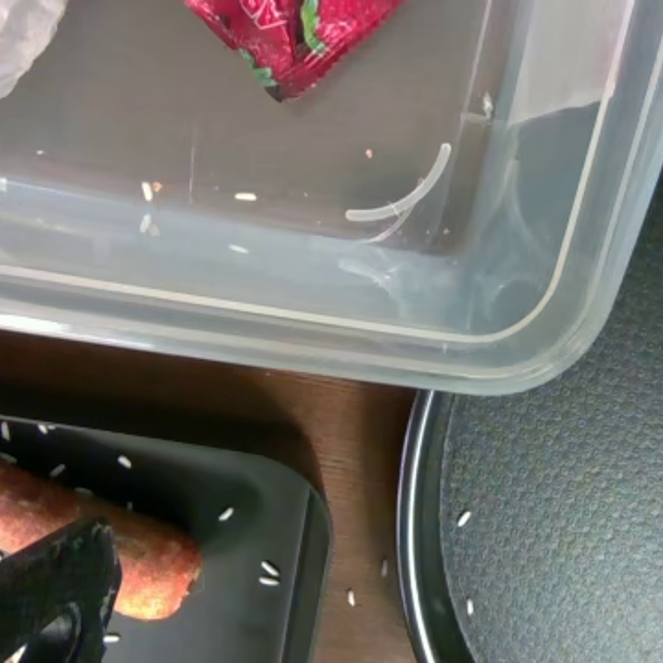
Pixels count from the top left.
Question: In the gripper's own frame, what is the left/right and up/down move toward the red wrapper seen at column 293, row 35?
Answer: left by 3.2cm; up by 7.3cm

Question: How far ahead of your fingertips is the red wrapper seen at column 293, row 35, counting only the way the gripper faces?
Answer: 11.4cm

